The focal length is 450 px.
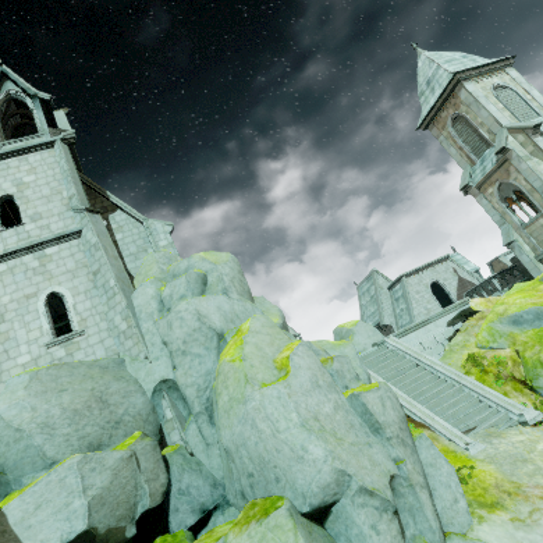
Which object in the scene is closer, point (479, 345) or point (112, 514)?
point (112, 514)

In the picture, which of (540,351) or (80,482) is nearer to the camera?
(80,482)

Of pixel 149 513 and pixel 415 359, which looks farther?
pixel 415 359

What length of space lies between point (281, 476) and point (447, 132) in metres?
30.3

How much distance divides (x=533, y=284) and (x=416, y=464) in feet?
52.2

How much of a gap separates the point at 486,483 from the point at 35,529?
12309 mm

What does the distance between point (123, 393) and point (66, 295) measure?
500 centimetres

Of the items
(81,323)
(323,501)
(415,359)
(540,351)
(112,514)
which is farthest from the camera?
(415,359)

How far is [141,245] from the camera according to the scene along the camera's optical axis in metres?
21.9

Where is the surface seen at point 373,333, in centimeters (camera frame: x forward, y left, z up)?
(3353, -703, -411)

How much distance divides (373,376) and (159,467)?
10.9 m

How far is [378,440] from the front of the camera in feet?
41.4

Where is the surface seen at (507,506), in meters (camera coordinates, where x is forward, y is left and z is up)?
(13.94, -6.29, -6.21)

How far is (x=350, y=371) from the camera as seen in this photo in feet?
46.4

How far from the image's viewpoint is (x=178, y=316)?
15.3 meters

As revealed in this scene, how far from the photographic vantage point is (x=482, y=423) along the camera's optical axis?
701 inches

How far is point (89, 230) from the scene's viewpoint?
17943mm

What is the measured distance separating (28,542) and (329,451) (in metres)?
7.14

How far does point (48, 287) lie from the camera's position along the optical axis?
17135 mm

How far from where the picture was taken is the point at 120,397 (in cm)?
1456

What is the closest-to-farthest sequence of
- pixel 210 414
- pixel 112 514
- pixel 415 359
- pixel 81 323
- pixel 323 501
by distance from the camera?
pixel 323 501 → pixel 112 514 → pixel 210 414 → pixel 81 323 → pixel 415 359

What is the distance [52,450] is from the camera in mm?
11982

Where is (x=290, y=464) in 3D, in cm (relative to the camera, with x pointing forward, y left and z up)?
(1099, -34, -428)
